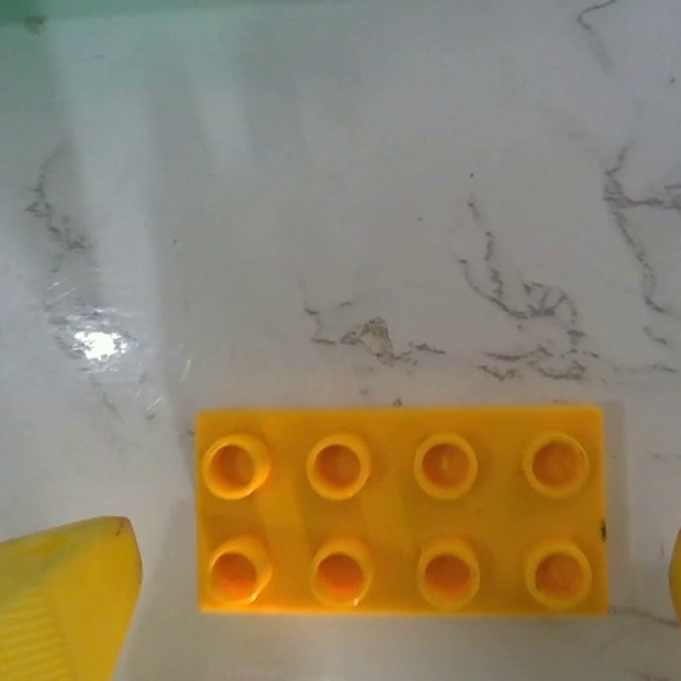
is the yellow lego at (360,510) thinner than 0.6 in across Nope.
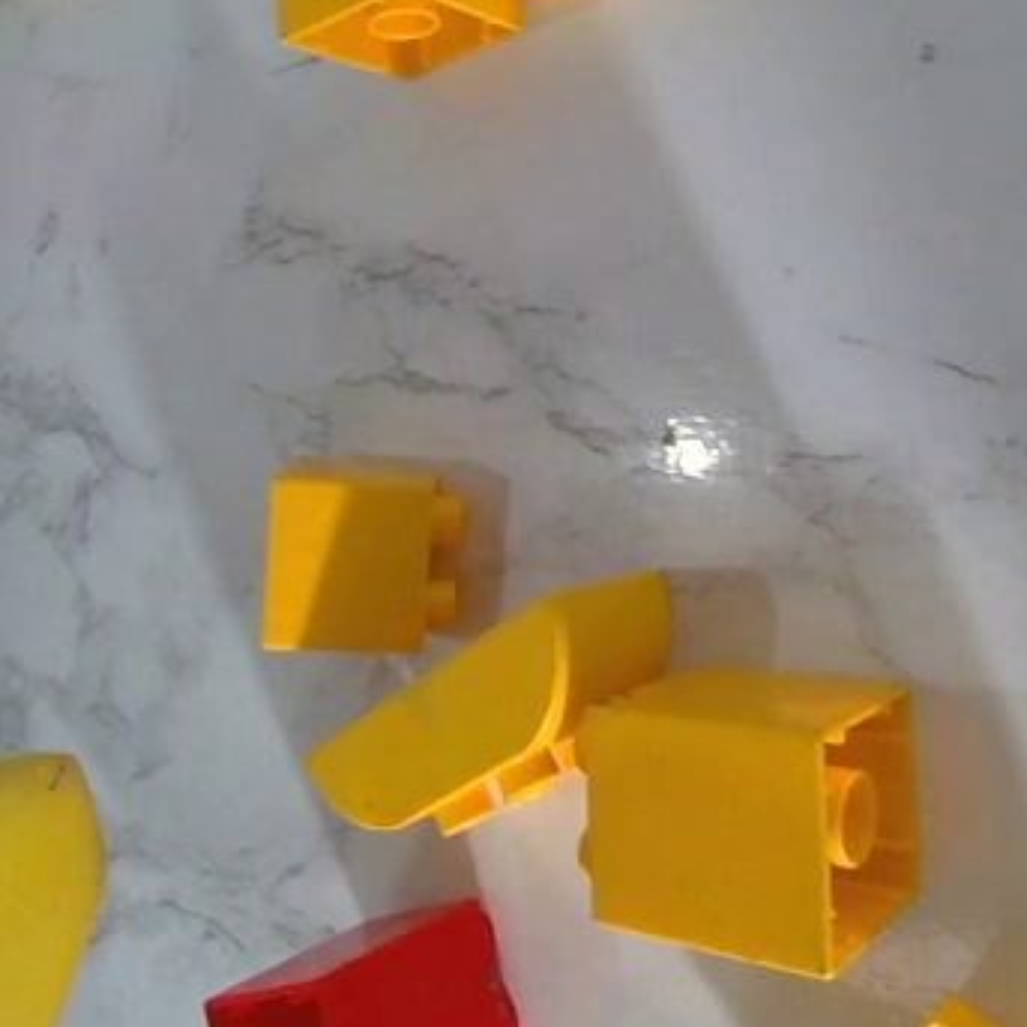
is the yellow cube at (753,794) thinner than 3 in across Yep.
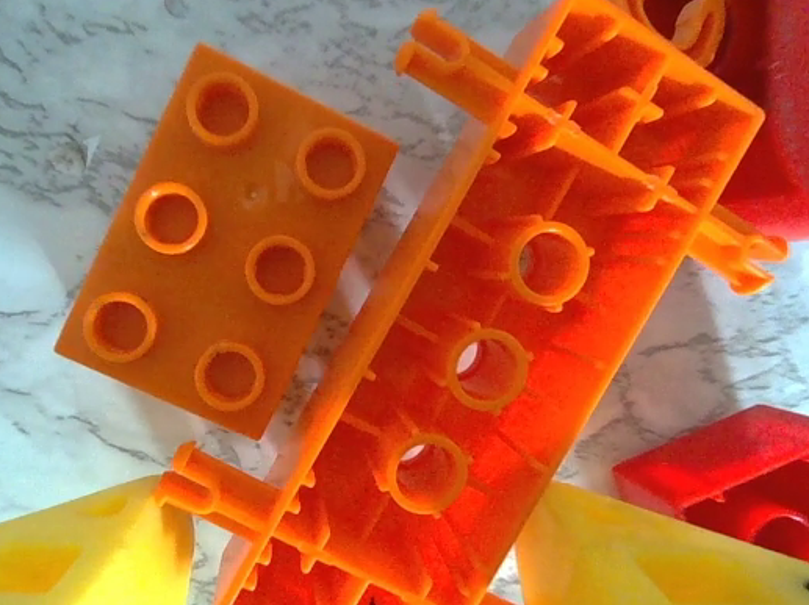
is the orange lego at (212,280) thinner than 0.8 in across Nope.
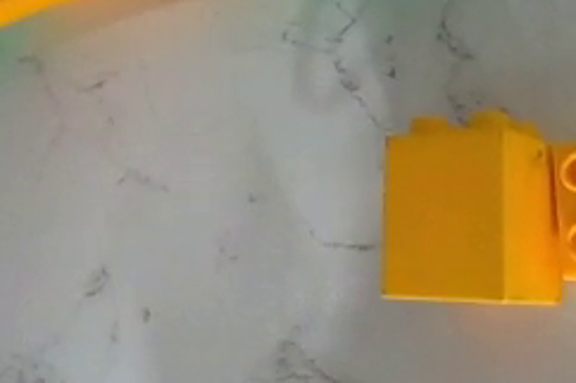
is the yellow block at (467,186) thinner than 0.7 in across Nope.
